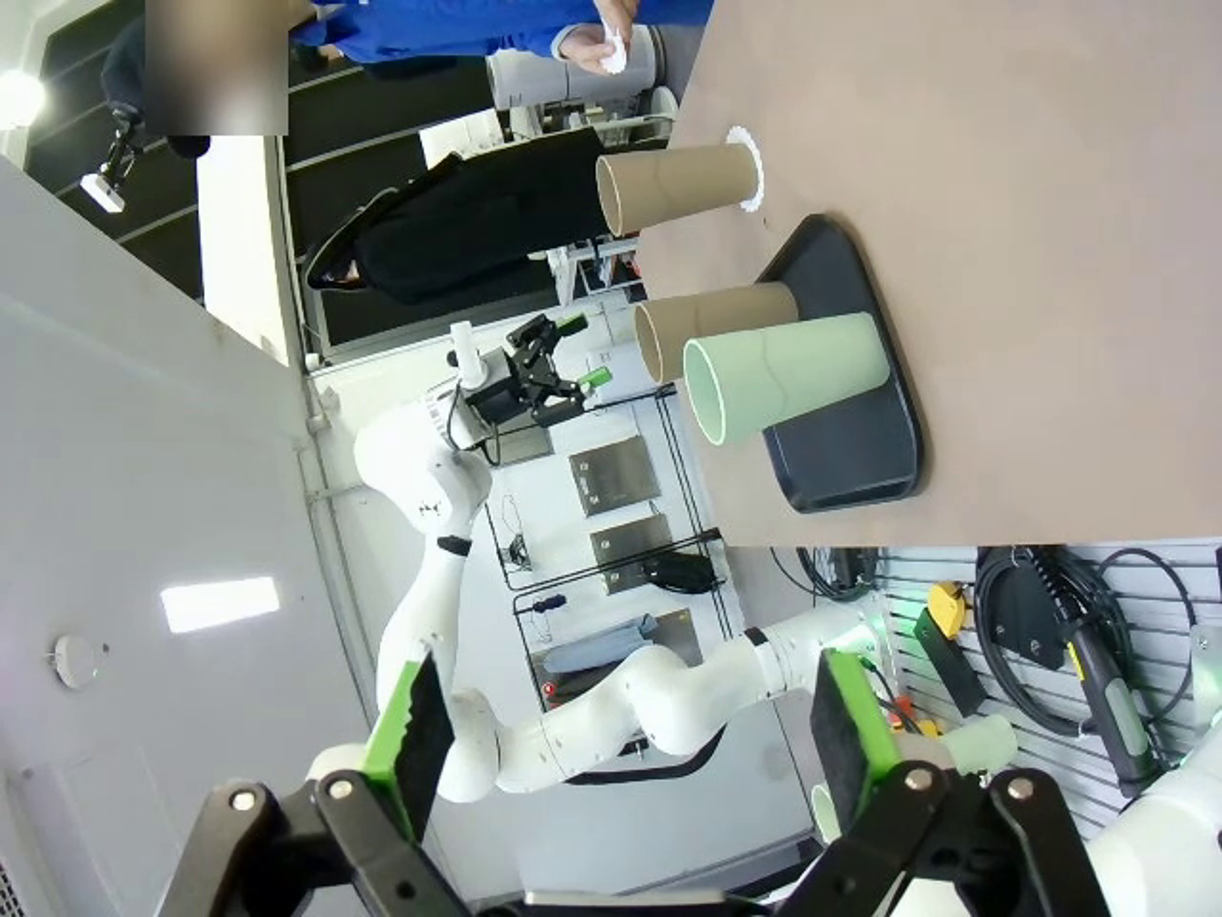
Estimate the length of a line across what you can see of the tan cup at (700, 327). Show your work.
True span ≈ 16.9 cm
Opposite edges: (639, 348), (791, 297)
Span in the image = √((791 - 639)² + (348 - 297)²) = 160 px
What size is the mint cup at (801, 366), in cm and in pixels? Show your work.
True span ≈ 16.8 cm
Opposite edges: (690, 397), (882, 345)
Span in the image = √((882 - 690)² + (397 - 345)²) = 199 px
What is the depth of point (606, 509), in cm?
424.4
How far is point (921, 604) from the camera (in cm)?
87.2
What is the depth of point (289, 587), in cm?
323.4
